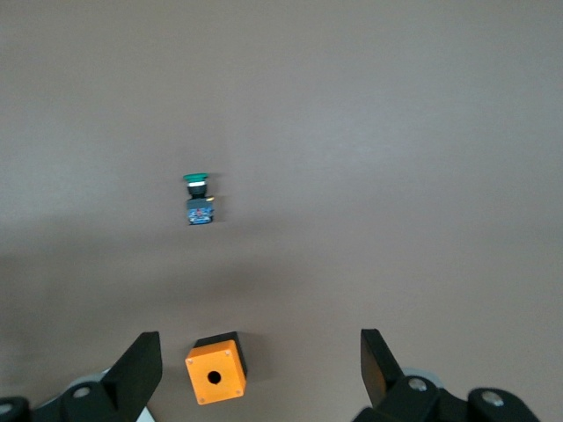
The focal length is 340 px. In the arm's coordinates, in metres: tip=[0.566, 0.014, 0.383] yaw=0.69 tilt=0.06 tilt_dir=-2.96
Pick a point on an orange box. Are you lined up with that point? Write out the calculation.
Orange box: pixel (215, 365)
Going straight down, the gripper lands at: (287, 228)
Error right in the picture ≈ -0.108 m
Error up in the picture ≈ -0.199 m
Picture right, in the arm's axes = (cos(yaw), sin(yaw)) = (cos(0.69), sin(0.69)) = (0.771, 0.637)
Picture up, in the arm's axes = (-sin(yaw), cos(yaw)) = (-0.637, 0.771)
Move = error right × picture right + error up × picture up = -0.108 × (0.771, 0.637) + (-0.199) × (-0.637, 0.771) = (0.043, -0.222) m
Goal = tip + move = (0.566, 0.014) + (0.043, -0.222) = (0.609, -0.208) m
Length of the move = √(0.043² + (-0.222)²) = 0.226 m
Lined up (within 0.02 m)? 0.226 ≥ 0.02, so no
